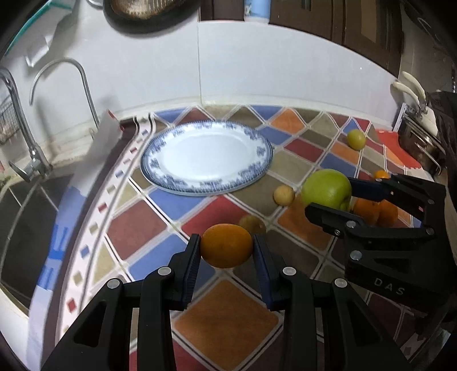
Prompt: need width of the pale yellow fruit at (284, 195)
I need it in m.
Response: I'd estimate 0.025 metres.

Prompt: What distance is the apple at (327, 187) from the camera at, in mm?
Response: The apple at (327, 187) sits about 131 millimetres away.

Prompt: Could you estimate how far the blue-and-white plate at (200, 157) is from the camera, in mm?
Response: Maybe 281 millimetres.

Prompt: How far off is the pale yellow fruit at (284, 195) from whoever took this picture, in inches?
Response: Its depth is about 7.8 inches.

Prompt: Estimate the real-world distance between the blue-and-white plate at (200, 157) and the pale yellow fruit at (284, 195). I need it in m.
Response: Around 0.151 metres, point to point.

